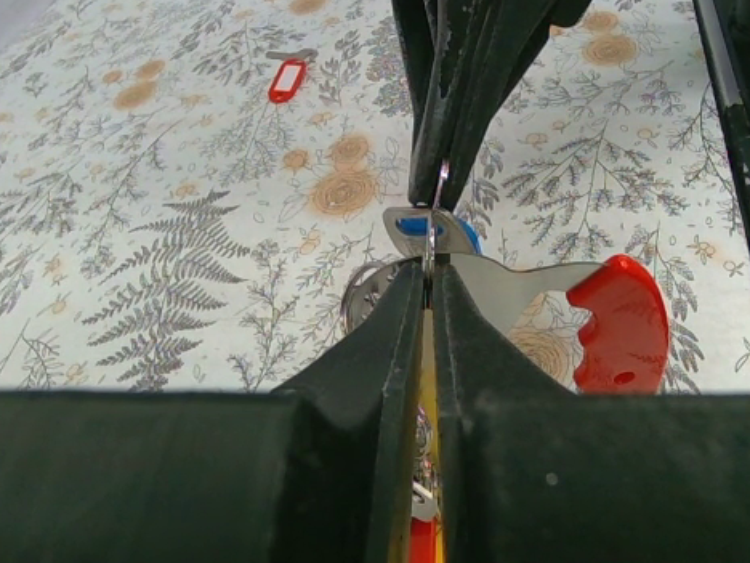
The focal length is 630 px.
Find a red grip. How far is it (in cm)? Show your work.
Position in the image: (624, 337)
Edge pixels: (581, 329), (667, 321)
Size in the image = sqrt((667 - 581)^2 + (329 - 321)^2) = 86 px
Actual size ≈ 2.5 cm
Depth = focal length * actual size / size in the image = 630 * 2.5 / 86 = 18.3 cm
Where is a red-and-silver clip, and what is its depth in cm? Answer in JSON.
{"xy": [289, 76], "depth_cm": 50.9}
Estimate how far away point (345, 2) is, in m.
0.590
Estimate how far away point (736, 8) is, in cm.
41.9
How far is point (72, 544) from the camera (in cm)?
3.0
